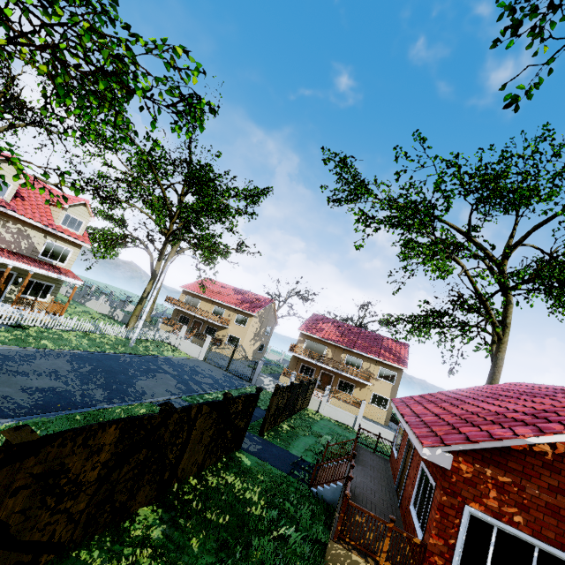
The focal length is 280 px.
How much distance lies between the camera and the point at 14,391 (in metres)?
10.2

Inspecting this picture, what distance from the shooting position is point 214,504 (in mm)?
7750

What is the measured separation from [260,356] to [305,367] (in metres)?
12.8

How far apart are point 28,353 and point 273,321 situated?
3535 centimetres

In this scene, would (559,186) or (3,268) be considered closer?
(3,268)

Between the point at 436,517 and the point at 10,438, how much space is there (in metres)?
8.36

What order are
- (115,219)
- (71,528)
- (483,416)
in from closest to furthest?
(71,528) → (483,416) → (115,219)

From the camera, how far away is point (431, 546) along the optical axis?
6.38 meters

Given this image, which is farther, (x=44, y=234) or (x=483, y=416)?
(x=44, y=234)

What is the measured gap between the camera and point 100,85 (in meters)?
3.13

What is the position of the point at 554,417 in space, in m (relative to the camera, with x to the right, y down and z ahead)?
(6.55, 3.24, 6.79)

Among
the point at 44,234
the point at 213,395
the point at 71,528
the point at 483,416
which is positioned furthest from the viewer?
the point at 44,234

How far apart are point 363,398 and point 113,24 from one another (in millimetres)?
35803

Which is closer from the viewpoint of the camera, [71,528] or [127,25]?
[127,25]

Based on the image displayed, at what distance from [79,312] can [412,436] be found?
1237 inches

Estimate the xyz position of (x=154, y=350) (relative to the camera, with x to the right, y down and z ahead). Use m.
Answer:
(-11.54, 6.07, 25.38)

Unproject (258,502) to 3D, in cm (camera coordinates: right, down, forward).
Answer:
(-74, 668, 856)

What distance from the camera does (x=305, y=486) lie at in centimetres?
1064

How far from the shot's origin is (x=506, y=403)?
9.59m

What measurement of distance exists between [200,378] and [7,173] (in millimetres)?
18411

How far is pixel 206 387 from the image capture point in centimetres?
1973

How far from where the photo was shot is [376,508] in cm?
933

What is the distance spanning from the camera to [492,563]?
6.05m
